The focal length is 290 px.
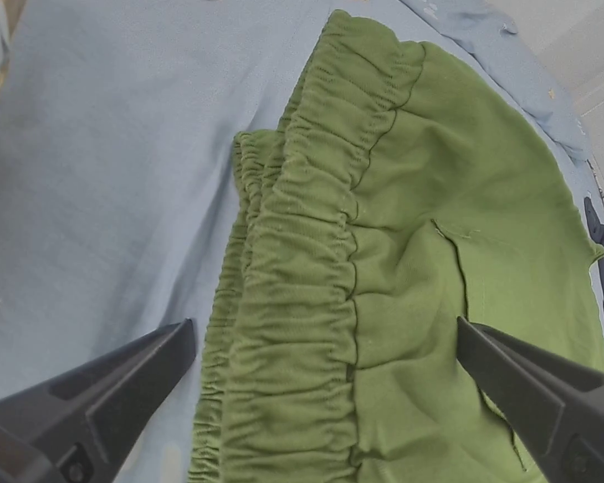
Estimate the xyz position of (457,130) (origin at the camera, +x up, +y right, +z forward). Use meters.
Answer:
(0.038, 0.055, 0.088)

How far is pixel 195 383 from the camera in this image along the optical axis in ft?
0.29

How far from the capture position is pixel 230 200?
0.11 m

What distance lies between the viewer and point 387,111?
78 millimetres

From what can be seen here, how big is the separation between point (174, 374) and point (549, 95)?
0.74 meters

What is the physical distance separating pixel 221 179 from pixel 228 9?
125mm

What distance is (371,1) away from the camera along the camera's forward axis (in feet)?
0.82

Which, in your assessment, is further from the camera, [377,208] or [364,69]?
[377,208]

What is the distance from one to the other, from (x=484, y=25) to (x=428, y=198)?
49.8cm

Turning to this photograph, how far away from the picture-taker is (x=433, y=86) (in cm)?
7.6

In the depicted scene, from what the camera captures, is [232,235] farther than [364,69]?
Yes

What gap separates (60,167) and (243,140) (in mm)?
70

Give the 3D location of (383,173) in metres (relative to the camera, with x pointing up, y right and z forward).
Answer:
(0.022, 0.026, 0.089)

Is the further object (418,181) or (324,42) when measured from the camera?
(418,181)

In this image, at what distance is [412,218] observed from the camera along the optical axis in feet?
0.38

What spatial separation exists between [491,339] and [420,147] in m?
0.07

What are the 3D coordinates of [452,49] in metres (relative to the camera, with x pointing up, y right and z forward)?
(0.285, 0.228, 0.335)

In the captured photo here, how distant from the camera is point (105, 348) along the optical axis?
0.08 m

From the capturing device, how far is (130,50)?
10.6 cm

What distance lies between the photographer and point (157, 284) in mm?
91

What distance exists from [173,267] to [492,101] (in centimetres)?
13.2
